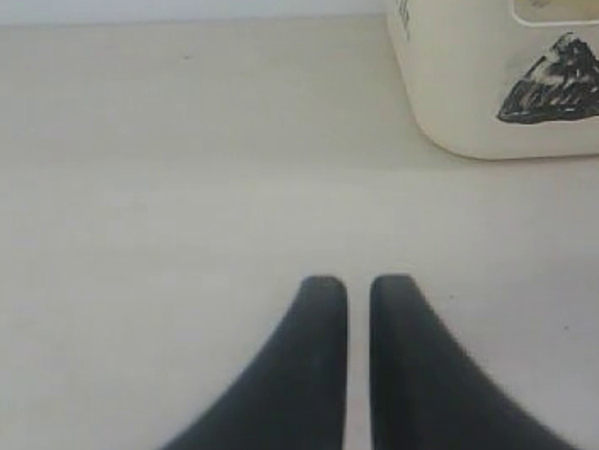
Q: i need the depth for the surface at x=7, y=104
Tell me briefly.
A: 0.582 m or so.
Q: Give the depth of the surface at x=572, y=275 relative to the camera. Tell me briefly.
A: 0.412 m, roughly.
Q: Is the camera more than 0.75 m away from the surface at x=130, y=155? Answer yes or no.
A: No
